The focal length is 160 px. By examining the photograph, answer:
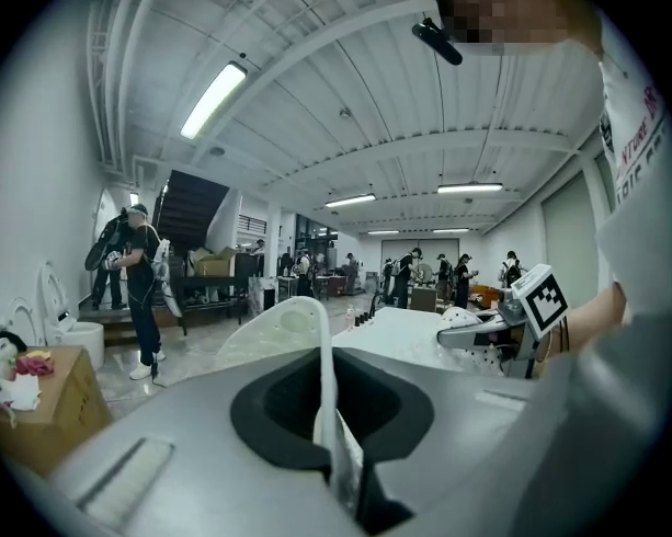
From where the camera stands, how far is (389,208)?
15.353ft

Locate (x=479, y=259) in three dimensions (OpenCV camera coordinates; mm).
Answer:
(5140, -323, 4913)

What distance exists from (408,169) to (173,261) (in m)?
4.535

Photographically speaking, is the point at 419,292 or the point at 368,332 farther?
the point at 419,292

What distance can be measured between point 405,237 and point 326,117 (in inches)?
202.20

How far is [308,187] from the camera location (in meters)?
3.604

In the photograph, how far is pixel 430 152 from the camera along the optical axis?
2.131 meters

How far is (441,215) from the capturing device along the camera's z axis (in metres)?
4.769

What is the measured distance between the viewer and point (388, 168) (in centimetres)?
270.5

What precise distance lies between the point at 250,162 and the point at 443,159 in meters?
3.392

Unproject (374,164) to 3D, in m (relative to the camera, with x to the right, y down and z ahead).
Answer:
(0.707, -1.862, 2.660)

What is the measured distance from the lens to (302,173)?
2869 mm

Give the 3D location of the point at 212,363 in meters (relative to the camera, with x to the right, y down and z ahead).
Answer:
(-1.351, 1.059, 1.397)

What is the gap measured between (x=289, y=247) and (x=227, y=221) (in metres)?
2.721

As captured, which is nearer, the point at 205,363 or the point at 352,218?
the point at 205,363

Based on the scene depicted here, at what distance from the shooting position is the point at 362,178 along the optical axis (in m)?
3.134

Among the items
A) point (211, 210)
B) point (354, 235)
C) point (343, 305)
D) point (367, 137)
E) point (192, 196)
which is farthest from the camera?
point (354, 235)

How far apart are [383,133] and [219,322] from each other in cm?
408.2

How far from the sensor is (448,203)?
3815mm

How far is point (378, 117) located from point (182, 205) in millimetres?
4159

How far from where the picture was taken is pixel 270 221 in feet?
12.421

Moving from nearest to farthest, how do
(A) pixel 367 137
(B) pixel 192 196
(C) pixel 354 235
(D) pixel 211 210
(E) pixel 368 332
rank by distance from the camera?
(E) pixel 368 332 → (A) pixel 367 137 → (B) pixel 192 196 → (D) pixel 211 210 → (C) pixel 354 235

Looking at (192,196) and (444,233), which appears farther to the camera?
(444,233)
